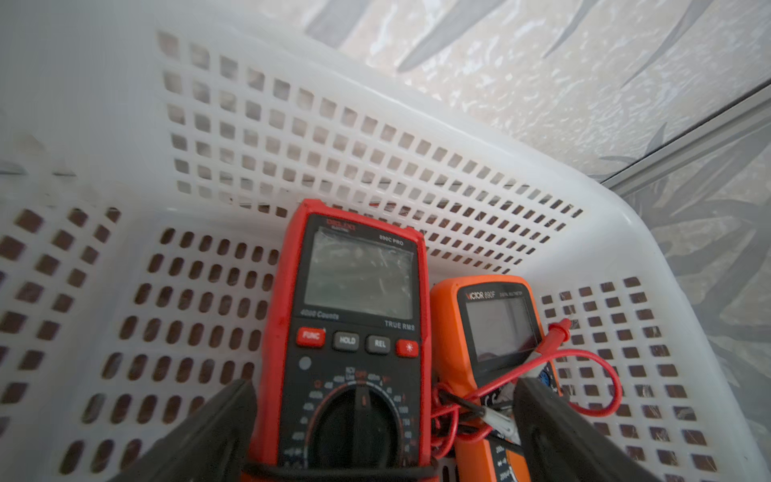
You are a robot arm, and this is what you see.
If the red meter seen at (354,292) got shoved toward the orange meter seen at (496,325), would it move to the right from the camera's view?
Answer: Yes.
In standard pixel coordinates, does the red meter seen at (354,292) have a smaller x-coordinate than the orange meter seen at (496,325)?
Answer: Yes.
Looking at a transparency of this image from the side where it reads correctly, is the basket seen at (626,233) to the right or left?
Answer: Right.
